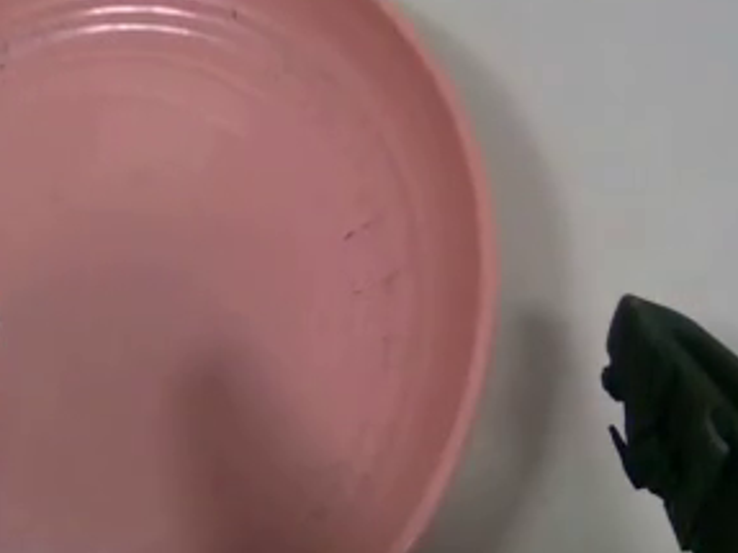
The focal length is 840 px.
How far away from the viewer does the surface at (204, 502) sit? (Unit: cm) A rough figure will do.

14 cm.

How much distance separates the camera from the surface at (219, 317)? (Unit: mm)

151 mm.

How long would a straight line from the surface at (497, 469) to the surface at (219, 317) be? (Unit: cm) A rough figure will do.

6 cm.

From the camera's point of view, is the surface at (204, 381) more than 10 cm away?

Yes.

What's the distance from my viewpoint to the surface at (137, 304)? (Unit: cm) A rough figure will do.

16 cm.

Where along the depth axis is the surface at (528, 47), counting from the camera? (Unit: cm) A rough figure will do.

17 cm.

